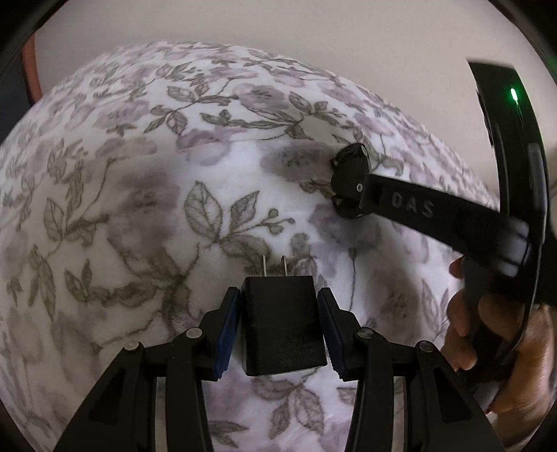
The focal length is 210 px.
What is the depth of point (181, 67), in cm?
21.5
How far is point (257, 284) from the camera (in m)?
0.109
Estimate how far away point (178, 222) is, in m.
0.130
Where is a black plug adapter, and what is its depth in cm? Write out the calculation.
Location: (281, 327)
Edge pixels: (242, 318), (317, 309)
Apparent size = sqrt((317 - 242)**2 + (318 - 309)**2) = 76 px
Actual size ~ 4.0 cm
Distance from the camera = focal length * actual size / apparent size = 210 * 4.0 / 76 = 11.1 cm
